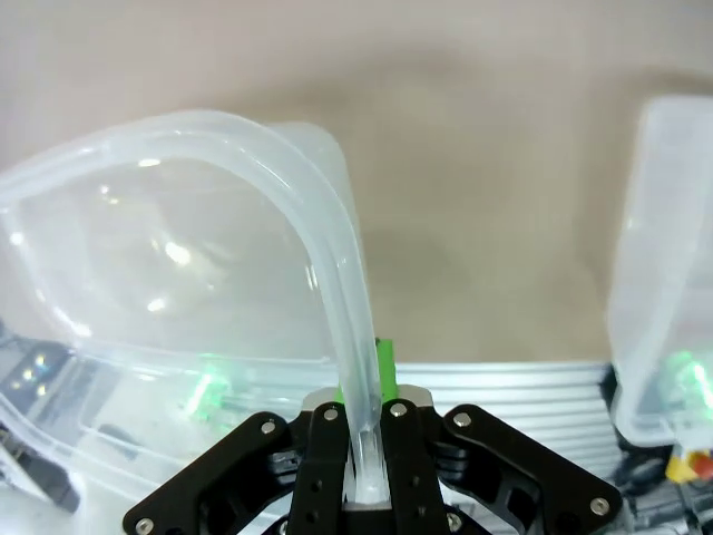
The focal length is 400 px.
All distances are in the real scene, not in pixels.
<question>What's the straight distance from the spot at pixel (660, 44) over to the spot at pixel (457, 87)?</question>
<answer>The distance is about 0.132 m.</answer>
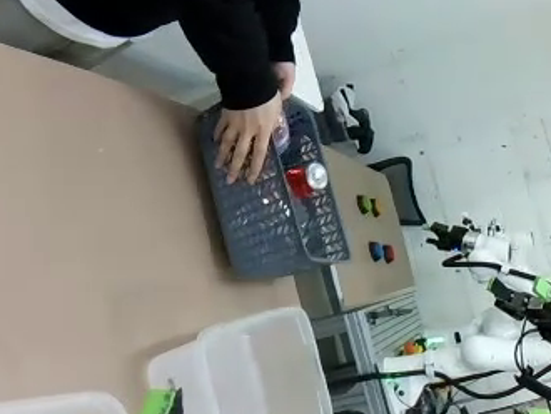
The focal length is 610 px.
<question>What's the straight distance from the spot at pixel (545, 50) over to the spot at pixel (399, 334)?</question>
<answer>The distance is about 2.028 m.</answer>
